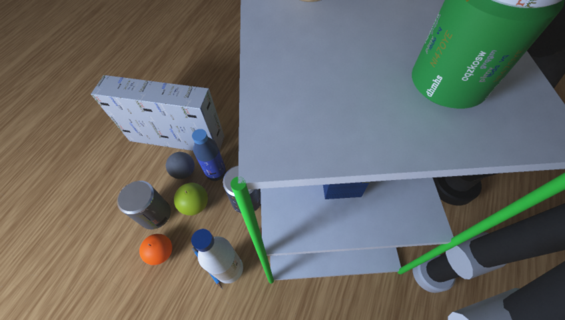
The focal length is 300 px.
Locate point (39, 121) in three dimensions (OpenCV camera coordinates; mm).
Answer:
(-691, -109, 844)

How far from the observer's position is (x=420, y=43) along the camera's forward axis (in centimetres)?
28.8

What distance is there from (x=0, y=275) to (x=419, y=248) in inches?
35.60

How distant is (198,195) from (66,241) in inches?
12.57

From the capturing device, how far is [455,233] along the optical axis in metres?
0.662

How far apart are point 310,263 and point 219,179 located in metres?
0.298

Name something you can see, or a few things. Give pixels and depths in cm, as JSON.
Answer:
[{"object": "ball", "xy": [180, 165], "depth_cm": 69.3}, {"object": "box", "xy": [158, 111], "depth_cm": 65.5}, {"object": "can", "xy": [144, 205], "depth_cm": 59.2}, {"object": "bottle", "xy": [217, 256], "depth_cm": 47.8}]

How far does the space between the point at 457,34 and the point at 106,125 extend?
880mm

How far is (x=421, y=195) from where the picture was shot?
0.452 m

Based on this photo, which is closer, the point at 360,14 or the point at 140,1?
the point at 360,14

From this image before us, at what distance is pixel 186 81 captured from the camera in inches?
35.96

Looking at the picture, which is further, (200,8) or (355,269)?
(200,8)

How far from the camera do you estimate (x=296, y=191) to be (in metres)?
0.460

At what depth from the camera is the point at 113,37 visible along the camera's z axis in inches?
40.31

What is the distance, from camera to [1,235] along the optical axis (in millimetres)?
679

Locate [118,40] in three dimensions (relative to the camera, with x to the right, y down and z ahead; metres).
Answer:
(-0.563, -0.410, 1.016)

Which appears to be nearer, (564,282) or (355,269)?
(564,282)

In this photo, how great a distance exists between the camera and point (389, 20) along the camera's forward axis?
30.7cm
